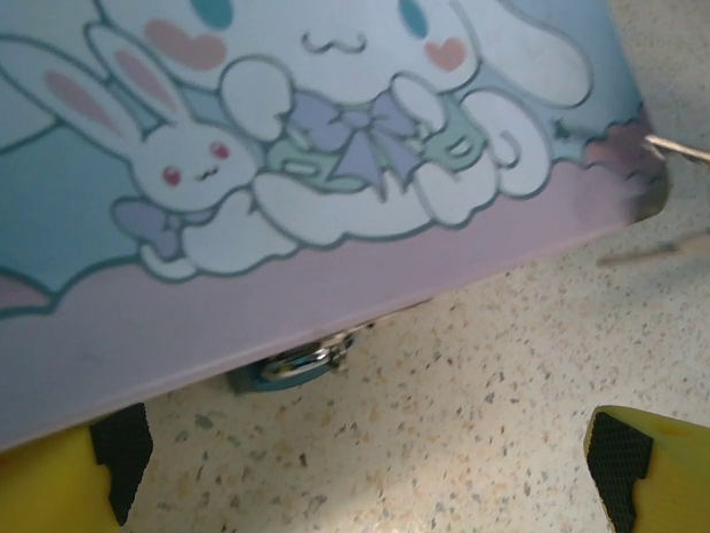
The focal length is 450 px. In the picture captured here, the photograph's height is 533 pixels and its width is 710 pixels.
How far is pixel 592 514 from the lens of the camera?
166 millimetres

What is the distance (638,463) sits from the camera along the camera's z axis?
3.01 inches

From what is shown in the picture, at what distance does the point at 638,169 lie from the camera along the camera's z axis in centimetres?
9.6

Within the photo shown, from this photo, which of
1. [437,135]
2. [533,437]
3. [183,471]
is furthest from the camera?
[533,437]

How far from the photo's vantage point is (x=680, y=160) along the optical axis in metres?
0.27

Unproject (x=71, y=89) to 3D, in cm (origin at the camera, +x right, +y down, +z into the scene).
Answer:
(-3.0, -1.9, 4.7)

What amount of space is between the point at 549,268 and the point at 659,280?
83 mm

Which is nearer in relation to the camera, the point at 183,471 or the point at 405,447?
the point at 183,471

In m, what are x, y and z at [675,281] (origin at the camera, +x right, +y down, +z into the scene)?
(0.171, 0.008, 0.234)

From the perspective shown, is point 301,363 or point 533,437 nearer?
point 301,363

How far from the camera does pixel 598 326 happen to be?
195 millimetres

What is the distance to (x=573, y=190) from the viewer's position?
8.4 cm

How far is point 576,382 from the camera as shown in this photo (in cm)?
18.0

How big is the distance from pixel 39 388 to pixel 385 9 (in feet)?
0.23

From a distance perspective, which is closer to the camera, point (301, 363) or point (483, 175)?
point (483, 175)

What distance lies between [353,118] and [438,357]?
0.351 feet

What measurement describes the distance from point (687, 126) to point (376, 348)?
282 mm

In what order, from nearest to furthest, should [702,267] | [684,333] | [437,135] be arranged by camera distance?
1. [437,135]
2. [684,333]
3. [702,267]

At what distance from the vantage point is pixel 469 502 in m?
0.14

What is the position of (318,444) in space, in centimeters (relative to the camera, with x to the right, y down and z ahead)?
(-1.0, 5.0, 12.6)

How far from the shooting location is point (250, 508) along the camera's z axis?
0.373 ft

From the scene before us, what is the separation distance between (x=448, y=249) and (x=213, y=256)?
34mm

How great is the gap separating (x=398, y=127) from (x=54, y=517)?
80 mm
